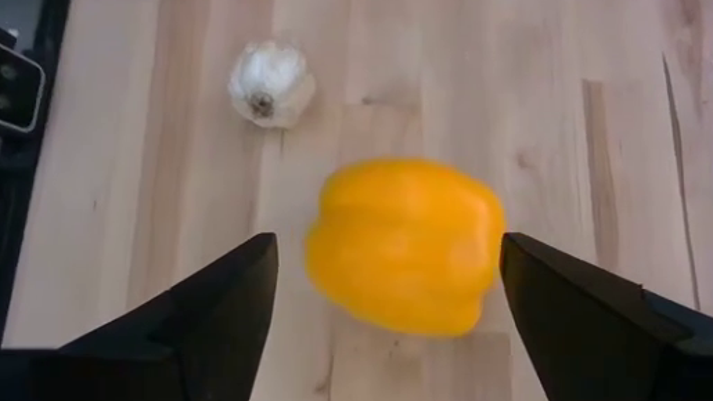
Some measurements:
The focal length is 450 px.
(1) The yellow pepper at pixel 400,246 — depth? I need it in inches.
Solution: Approximately 6.7 in.
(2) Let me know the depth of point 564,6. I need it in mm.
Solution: Approximately 253 mm.
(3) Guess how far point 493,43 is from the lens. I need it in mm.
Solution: Approximately 253 mm.
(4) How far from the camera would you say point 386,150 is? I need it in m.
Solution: Approximately 0.249 m.
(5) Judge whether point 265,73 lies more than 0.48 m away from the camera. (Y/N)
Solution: N.
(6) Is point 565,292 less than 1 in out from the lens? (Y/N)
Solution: N.
